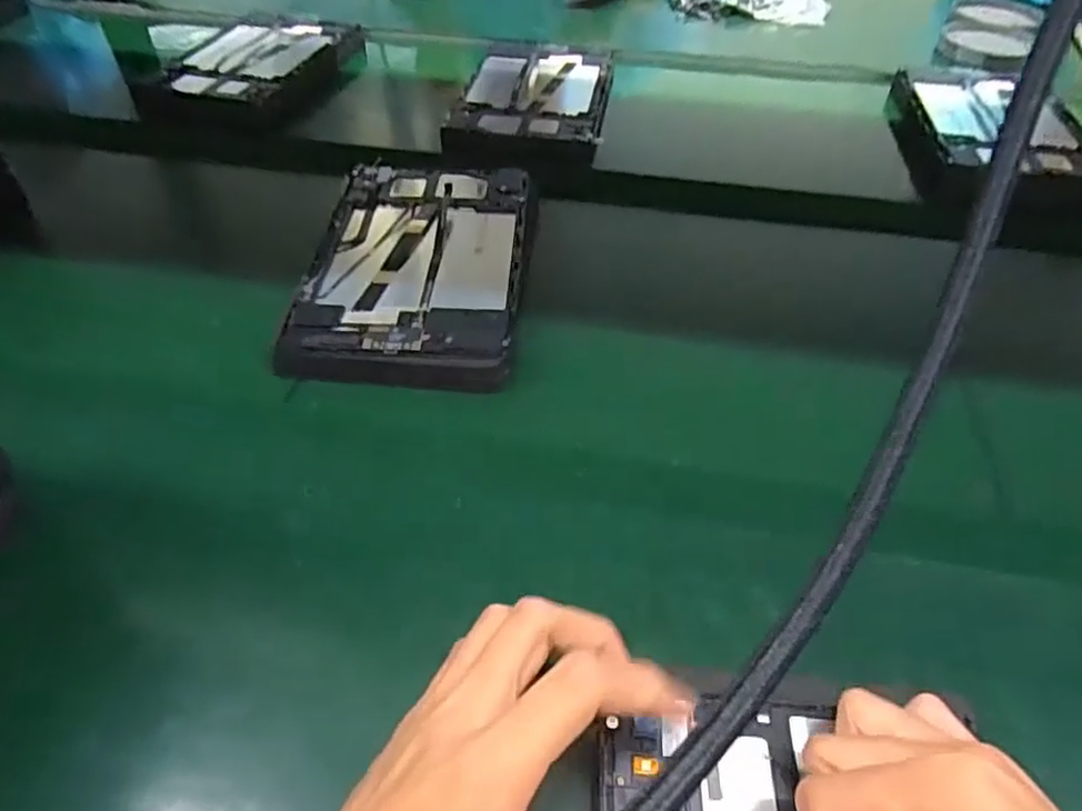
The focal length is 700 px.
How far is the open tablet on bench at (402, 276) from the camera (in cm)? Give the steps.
Edges: (292, 295), (520, 294)
Physical span: about 17.3 cm
Span in the image = sqrt((520 - 292)^2 + (295 - 294)^2) = 228 px
Distance = focal length * physical span / span in the image = 700 * 17.3 / 228 = 53.1 cm
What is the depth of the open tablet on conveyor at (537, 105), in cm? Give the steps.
Edges: (449, 110), (606, 109)
Physical span: about 17.0 cm
Span in the image = sqrt((606 - 449)^2 + (110 - 109)^2) = 157 px
Distance = focal length * physical span / span in the image = 700 * 17.0 / 157 = 75.8 cm
